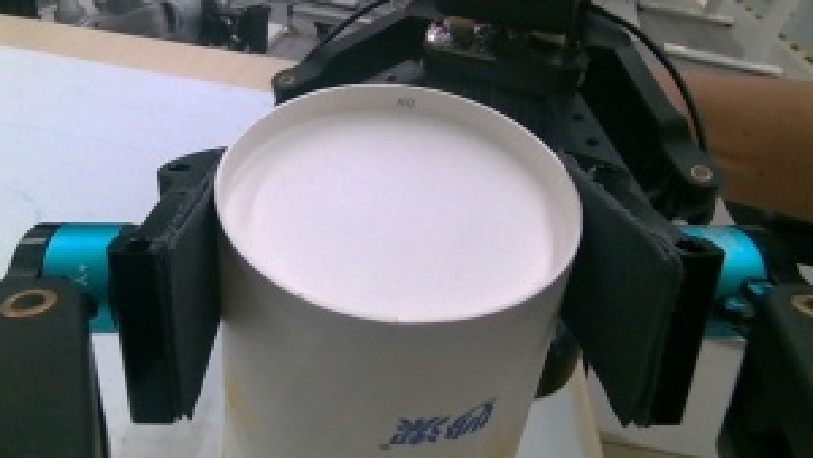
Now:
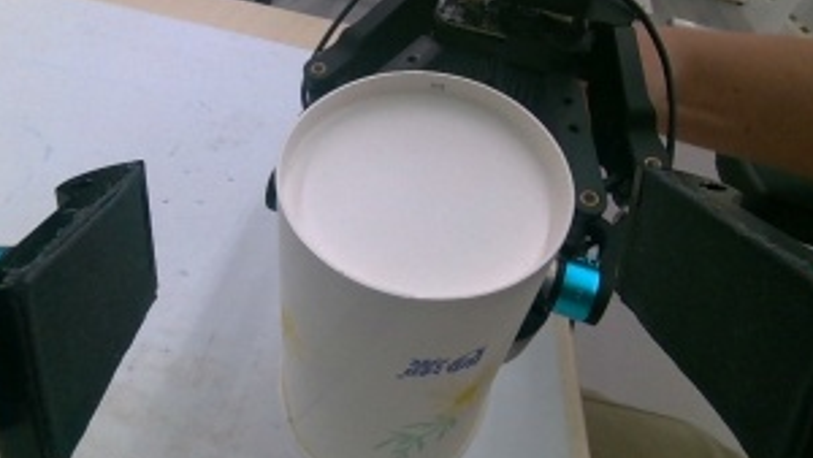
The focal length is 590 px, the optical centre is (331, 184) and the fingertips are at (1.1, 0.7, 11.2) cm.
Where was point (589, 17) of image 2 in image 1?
[583, 42]
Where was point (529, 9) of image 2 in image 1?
[519, 32]
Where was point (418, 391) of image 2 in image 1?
out of view
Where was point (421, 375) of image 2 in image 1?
[413, 444]
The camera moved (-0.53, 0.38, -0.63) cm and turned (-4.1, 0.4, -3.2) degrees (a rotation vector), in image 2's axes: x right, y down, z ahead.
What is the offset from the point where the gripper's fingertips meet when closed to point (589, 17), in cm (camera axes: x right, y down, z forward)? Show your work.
Same point in image 1: (583, 42)
Lens distortion: small
Corrected for the turn = (583, 42) rotated by (4.1, -0.4, 3.2) degrees = (592, 12)
Shift in y = 12 − 17 = -5 px, too small to triangulate
Depth ≈ 18.6 cm
Right of the camera = (x − centre x) × depth / focal length = (589 − 331) × 18.6 / 590 = 8.1 cm
Down from the camera = (y − centre y) × depth / focal length = (17 − 184) × 18.6 / 590 = -5.3 cm
From the fingertips = (right, down, depth) − fingertips = (8.1, -5.3, 18.6) − (1.1, 0.7, 11.2) = (7.0, -6.0, 7.4) cm
Between the fingers? no
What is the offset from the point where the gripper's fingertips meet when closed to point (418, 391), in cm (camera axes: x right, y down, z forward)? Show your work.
Same point in image 1: out of view, so can't triangulate
Depth ≈ 12.0 cm
Right of the camera = (x − centre x) × depth / focal length = (418 − 331) × 12.0 / 590 = 1.8 cm
Down from the camera = (y − centre y) × depth / focal length = (391 − 184) × 12.0 / 590 = 4.2 cm
From the fingertips = (right, down, depth) − fingertips = (1.8, 4.2, 12.0) − (1.1, 0.7, 11.2) = (0.7, 3.5, 0.8) cm
Between the fingers? no
